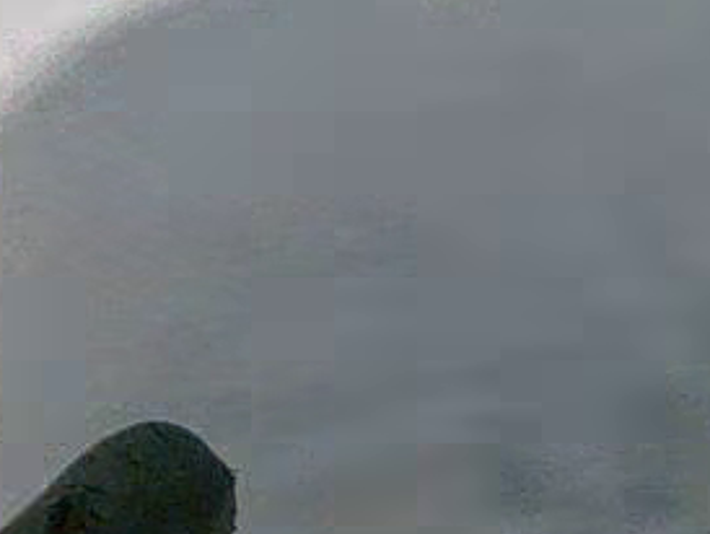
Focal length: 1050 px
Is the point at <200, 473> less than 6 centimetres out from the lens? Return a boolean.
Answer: false
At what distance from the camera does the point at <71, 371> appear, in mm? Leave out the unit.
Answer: 198
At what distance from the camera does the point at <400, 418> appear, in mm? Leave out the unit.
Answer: 169
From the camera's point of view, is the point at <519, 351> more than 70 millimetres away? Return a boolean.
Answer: true
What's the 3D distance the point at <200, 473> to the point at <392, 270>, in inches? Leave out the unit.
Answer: 4
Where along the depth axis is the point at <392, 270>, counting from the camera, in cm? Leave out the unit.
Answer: 19
